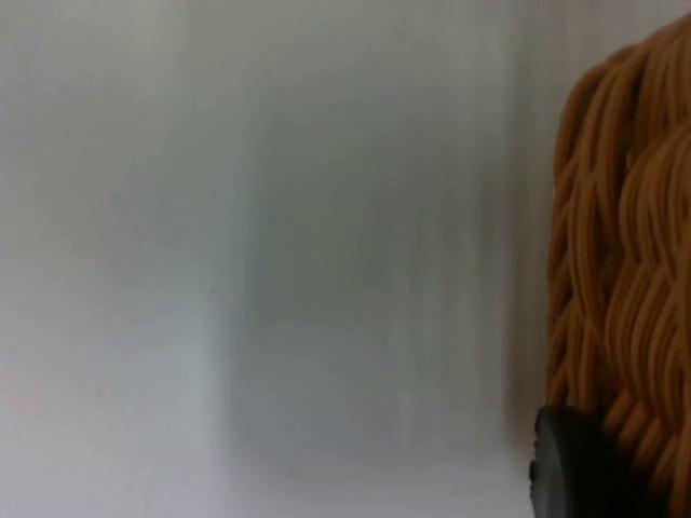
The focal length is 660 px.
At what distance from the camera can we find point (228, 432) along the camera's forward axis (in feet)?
0.553

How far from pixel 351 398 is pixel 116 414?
60 millimetres

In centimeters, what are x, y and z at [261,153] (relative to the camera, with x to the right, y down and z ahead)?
(-2.1, -2.8, 15.8)

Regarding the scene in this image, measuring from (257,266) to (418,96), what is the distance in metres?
0.059

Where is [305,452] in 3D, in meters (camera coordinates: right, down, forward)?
(-0.012, 0.049, 0.178)

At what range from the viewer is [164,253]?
0.153 metres

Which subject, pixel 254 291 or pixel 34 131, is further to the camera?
pixel 254 291

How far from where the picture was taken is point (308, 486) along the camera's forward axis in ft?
0.588

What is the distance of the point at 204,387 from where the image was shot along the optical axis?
0.537 ft

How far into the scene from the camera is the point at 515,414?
0.633 feet

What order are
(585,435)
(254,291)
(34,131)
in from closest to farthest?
1. (585,435)
2. (34,131)
3. (254,291)

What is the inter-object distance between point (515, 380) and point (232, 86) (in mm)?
111

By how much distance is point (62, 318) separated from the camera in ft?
0.485

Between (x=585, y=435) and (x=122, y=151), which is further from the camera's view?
(x=122, y=151)

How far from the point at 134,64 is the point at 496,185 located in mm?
96

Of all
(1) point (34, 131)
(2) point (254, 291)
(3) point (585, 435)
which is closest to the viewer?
(3) point (585, 435)

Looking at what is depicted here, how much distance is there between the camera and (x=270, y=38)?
154mm

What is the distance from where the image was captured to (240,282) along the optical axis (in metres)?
0.162

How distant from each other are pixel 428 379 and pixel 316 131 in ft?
0.247

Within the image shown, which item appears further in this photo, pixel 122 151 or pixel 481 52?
pixel 481 52

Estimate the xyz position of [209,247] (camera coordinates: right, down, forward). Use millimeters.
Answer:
(-33, -6, 157)

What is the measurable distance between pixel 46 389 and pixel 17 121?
0.192 feet

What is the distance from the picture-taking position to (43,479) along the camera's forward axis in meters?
0.153
